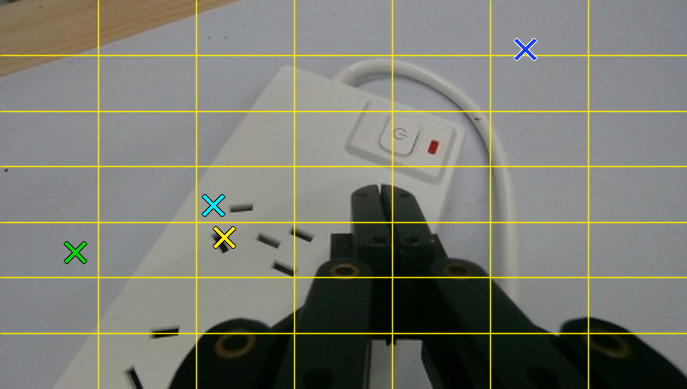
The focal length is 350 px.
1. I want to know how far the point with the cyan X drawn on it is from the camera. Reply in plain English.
Maybe 0.12 meters.
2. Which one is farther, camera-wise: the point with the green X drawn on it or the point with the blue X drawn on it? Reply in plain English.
the point with the blue X drawn on it
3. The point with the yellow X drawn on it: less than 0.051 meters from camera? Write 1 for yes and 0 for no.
0
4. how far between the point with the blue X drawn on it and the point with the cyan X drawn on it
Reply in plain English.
My estimate is 0.19 meters.
